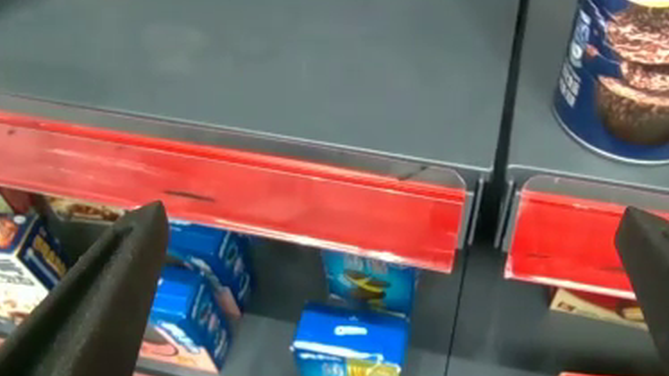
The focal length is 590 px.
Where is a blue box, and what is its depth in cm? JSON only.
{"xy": [347, 346], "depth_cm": 51.0}
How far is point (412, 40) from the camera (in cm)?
30.3
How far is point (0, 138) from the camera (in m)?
0.29
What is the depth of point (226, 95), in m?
0.28
